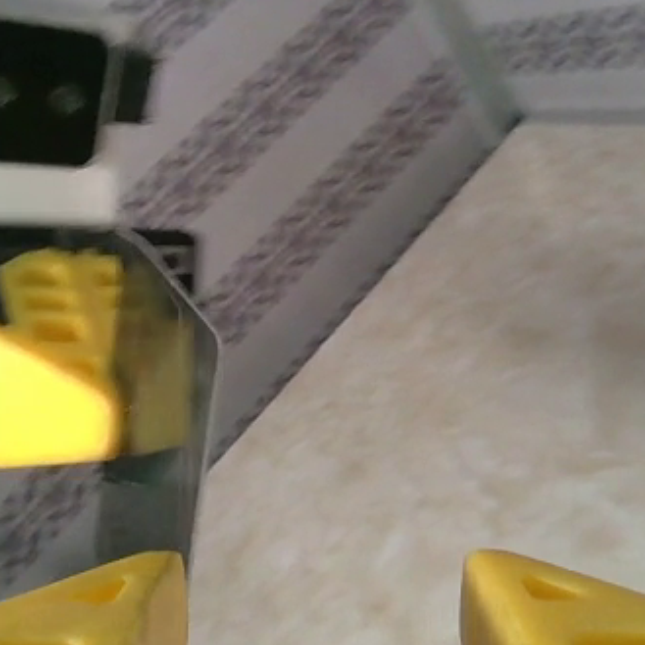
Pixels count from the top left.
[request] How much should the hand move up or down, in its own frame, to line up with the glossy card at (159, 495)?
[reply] It's 2.6 cm down in the gripper's frame.
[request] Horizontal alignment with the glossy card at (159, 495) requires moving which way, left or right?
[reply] Pretty sure it's left.
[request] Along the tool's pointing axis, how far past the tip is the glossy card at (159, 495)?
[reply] Looks like 4.8 cm.
